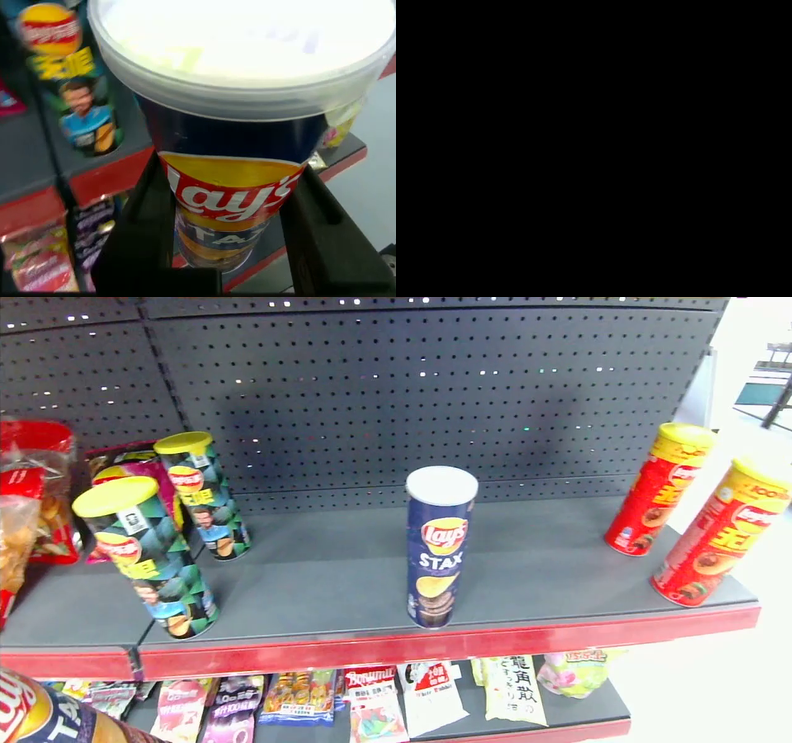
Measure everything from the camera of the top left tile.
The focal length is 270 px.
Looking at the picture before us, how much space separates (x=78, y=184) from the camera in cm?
32.1

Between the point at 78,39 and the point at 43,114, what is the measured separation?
0.203m

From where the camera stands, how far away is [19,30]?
0.229m

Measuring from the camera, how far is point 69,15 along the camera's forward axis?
0.731ft

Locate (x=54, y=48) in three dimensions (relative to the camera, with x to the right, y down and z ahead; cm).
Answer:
(-12.5, -8.6, 23.6)

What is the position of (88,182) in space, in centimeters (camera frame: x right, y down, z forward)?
(-13.2, 4.2, 32.5)

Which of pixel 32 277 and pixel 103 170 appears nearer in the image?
pixel 103 170

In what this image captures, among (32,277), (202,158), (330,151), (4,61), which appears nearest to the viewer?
(202,158)

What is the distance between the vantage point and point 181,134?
6.2 centimetres

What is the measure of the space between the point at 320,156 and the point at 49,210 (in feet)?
2.658

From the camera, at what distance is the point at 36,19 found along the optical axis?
22.0 cm

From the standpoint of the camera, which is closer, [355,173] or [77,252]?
[77,252]

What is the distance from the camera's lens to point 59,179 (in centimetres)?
32.2

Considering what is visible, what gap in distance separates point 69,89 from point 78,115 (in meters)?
0.032

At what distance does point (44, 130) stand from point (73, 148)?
68 mm

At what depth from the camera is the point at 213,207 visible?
0.272 ft

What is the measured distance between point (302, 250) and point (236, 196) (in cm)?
2.8

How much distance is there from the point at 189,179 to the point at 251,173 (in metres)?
0.018

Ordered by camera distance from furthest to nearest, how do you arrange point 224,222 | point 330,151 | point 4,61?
point 330,151 > point 4,61 > point 224,222

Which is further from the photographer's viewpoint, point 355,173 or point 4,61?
point 355,173

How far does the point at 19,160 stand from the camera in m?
0.336

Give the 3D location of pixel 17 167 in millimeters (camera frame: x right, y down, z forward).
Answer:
(-219, 23, 329)

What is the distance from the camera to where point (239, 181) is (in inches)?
2.79
